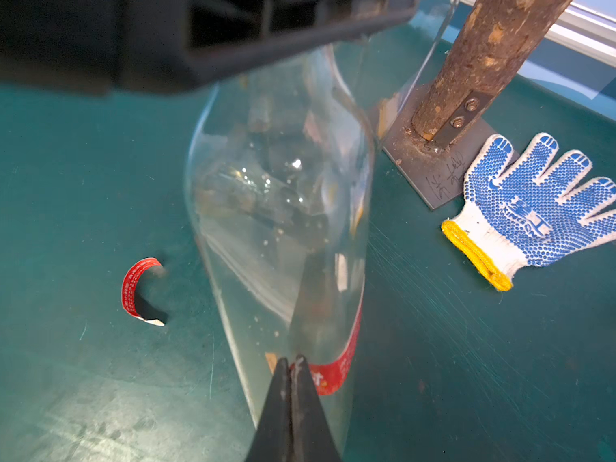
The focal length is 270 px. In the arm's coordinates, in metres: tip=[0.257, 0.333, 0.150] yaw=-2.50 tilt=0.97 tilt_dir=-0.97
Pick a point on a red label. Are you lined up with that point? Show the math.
Red label: pixel (135, 272)
Going straight down, the gripper lands at: (276, 379)
Error right in the image ≈ -0.126 m
Error up in the image ≈ 0.075 m
Image right, in the arm's axes = (cos(yaw), sin(yaw)) = (cos(-2.50), sin(-2.50)) = (-0.801, -0.598)
Image up, in the arm's axes = (-sin(yaw), cos(yaw)) = (0.598, -0.801)
Move = error right × image right + error up × image up = -0.126 × (-0.801, -0.598) + 0.075 × (0.598, -0.801) = (0.146, 0.015) m
Target = tip + move = (0.257, 0.333) + (0.146, 0.015) = (0.403, 0.348) m
Length of the move = √(0.146² + 0.015²) = 0.147 m
Lined up (within 0.02 m)? 0.147 ≥ 0.02, so no
